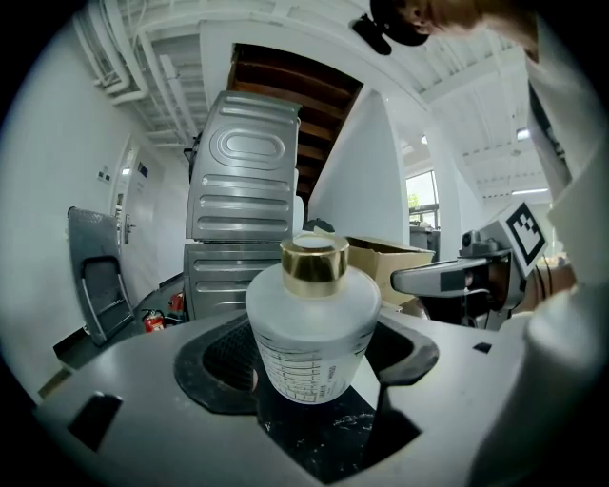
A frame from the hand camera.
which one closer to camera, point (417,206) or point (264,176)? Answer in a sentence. Point (264,176) is nearer the lens.
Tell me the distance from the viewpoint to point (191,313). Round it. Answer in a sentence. The camera is 49 cm from point (191,313).
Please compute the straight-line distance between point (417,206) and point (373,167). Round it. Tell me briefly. roughly 642 cm
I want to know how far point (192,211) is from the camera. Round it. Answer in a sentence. Point (192,211) sits about 49 cm away.
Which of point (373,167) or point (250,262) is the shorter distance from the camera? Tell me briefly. Closer: point (250,262)
